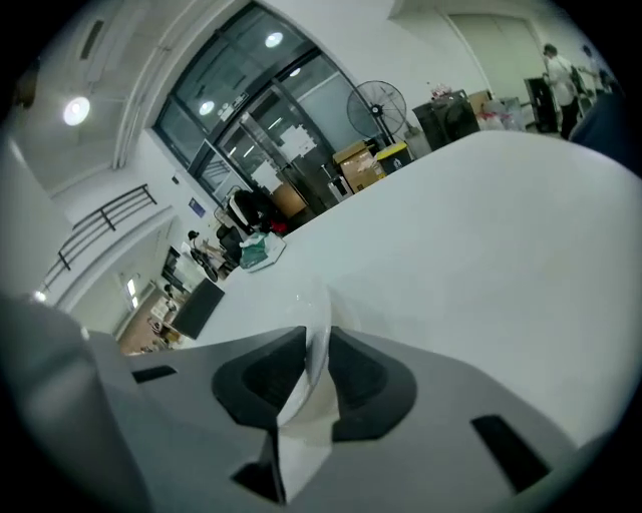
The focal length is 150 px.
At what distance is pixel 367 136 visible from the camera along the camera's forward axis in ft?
6.918

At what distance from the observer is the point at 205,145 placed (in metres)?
2.181

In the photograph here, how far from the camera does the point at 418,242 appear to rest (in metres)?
0.162

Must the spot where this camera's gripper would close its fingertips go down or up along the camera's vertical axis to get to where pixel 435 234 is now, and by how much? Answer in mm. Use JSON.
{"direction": "up", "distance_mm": 75}

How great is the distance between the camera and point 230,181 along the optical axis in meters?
2.720

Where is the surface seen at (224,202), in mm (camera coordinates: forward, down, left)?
(2807, -1083, 2057)

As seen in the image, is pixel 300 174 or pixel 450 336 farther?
pixel 300 174

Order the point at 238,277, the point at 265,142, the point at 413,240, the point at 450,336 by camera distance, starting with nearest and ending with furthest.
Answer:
the point at 450,336 < the point at 413,240 < the point at 238,277 < the point at 265,142

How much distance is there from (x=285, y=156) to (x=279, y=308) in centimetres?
289.9

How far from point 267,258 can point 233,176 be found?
3.221m

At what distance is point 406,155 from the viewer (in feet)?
4.748

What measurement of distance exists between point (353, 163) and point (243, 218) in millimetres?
2037

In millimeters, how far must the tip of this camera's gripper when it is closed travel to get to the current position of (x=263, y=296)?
235

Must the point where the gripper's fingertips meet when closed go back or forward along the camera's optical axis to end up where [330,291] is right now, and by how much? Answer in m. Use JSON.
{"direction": "forward", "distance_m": 0.090}

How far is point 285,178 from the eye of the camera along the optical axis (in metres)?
2.663

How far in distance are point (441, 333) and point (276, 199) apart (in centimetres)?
324.7

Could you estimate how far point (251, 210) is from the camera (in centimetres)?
250.5

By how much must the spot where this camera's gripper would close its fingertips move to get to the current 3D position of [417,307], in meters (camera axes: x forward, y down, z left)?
(0.007, -0.007, -0.090)

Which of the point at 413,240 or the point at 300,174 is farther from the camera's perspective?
the point at 300,174

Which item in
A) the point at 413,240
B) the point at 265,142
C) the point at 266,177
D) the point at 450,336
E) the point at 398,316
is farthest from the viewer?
the point at 266,177

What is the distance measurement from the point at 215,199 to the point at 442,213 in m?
3.961

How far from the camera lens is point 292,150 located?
234.1 centimetres

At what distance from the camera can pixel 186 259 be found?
3.089 metres

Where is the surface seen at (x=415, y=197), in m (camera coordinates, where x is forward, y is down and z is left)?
(0.228, -0.097, -0.163)

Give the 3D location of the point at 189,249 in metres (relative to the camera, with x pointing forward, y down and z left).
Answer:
(3.002, -0.093, 3.217)

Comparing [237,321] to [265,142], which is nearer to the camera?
[237,321]

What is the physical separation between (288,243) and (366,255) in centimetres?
30.5
